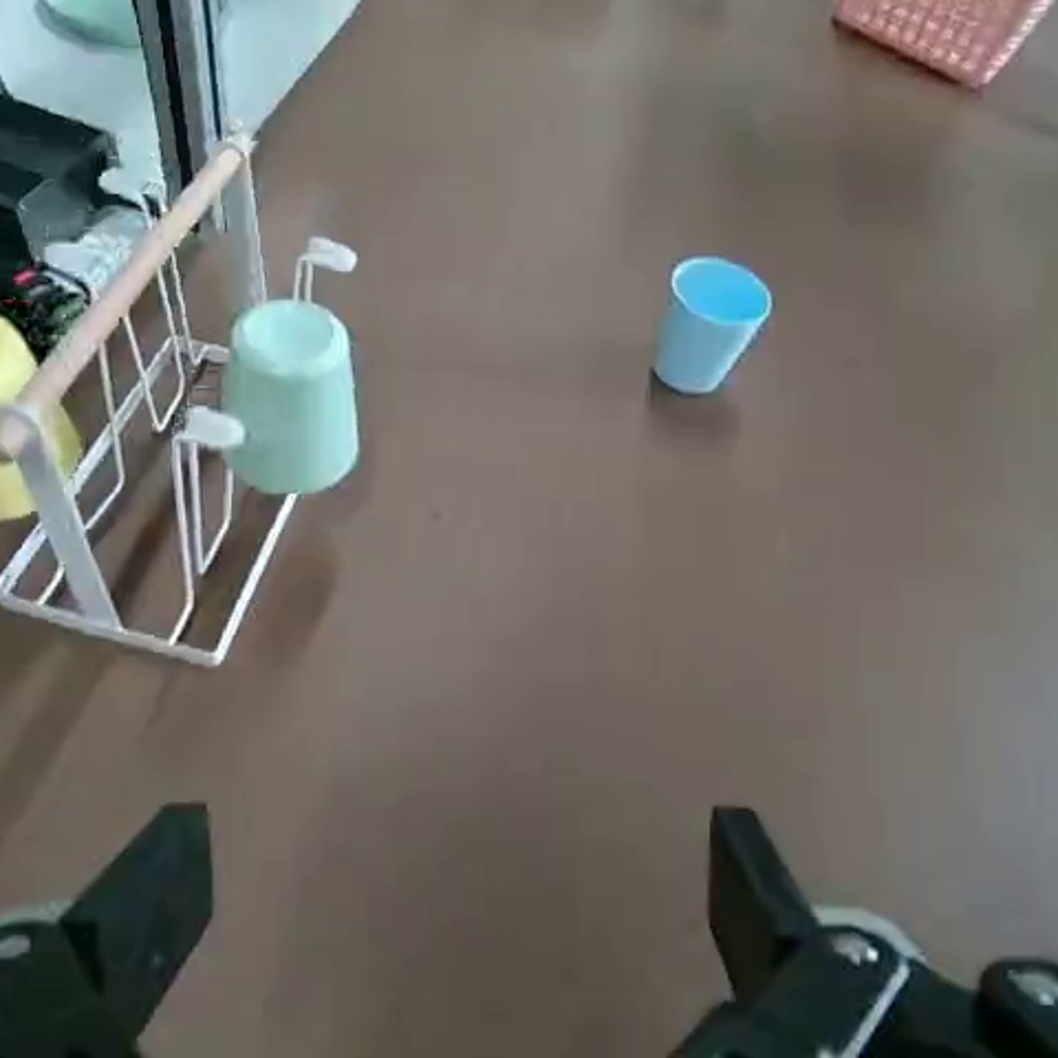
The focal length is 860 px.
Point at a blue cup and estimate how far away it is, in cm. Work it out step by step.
Location: (719, 307)
Opposite edges: (698, 393), (729, 260)
Apparent size = √((729 − 698)² + (393 − 260)²) = 137 px
True size ≈ 10.4 cm
Depth = focal length × true size / apparent size = 860 × 10.4 / 137 = 65.3 cm
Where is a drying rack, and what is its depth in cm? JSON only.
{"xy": [18, 439], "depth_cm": 33.7}
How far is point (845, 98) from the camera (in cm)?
103.5
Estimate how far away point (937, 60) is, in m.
1.11
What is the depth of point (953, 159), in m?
0.99
